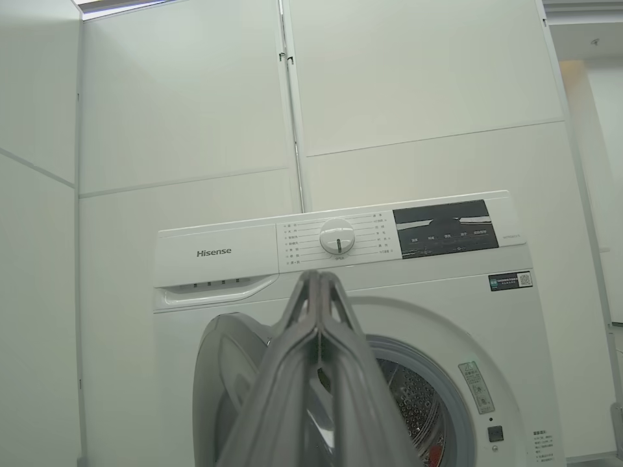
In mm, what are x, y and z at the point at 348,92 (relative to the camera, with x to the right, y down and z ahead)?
(101, -385, 859)

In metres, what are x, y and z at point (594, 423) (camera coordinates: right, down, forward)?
(0.834, 0.563, 0.878)

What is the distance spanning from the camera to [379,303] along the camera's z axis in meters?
0.434

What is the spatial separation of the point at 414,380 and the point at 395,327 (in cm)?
9.5

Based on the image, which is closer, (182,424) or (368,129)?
(182,424)

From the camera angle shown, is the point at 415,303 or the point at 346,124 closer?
the point at 415,303

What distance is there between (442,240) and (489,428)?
0.263m

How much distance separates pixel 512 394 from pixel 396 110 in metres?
0.697

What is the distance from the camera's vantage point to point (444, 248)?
42.8 cm

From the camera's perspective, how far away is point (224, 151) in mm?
889

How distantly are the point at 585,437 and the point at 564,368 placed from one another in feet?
0.705

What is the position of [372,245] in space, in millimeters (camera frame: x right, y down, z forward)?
(82, 17, 427)

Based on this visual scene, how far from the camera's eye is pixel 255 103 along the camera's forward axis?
88.7 cm

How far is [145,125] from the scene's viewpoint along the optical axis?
3.014 feet

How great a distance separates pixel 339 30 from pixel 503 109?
0.500 meters

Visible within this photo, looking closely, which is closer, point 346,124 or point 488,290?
point 488,290

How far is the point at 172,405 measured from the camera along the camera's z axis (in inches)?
17.01

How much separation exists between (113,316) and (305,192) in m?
0.639

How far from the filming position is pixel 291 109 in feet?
2.881

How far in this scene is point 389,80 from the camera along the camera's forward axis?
0.850 meters

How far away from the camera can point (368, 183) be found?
2.789 feet
